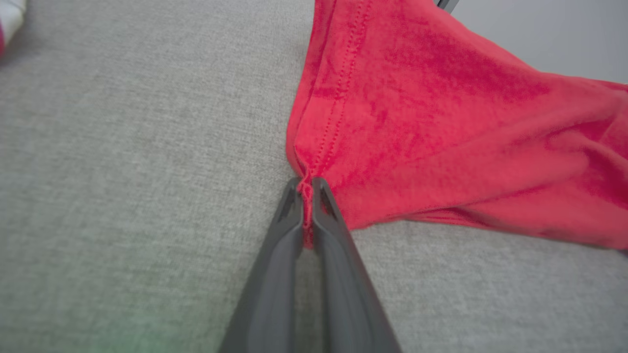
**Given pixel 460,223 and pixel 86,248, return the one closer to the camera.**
Between pixel 460,223 and pixel 86,248, the one more in the foreground is pixel 86,248.

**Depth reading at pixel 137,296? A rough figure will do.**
Measured from the camera, pixel 137,296 is 7 centimeters away.

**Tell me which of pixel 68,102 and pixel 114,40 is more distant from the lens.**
Of pixel 68,102 and pixel 114,40, the camera is farther from pixel 114,40.

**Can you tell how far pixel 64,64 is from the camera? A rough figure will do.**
Pixel 64,64 appears at a camera distance of 11 centimeters.

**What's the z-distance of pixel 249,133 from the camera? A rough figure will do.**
Seen from the camera, pixel 249,133 lies at a depth of 11 centimeters.

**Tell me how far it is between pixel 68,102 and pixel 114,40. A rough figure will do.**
distance from pixel 68,102 to pixel 114,40 is roughly 5 centimeters

